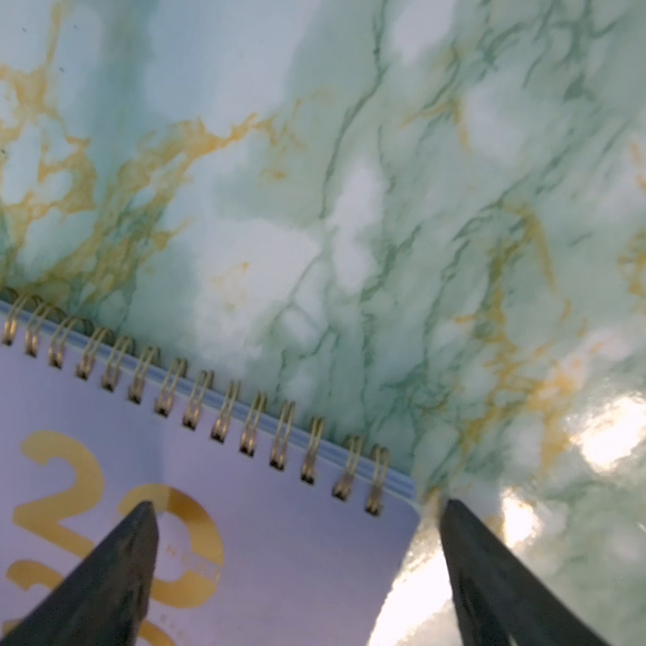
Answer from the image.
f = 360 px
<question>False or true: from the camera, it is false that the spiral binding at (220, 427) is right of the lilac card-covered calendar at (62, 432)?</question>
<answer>false</answer>
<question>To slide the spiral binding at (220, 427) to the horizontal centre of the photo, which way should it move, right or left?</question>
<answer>right</answer>
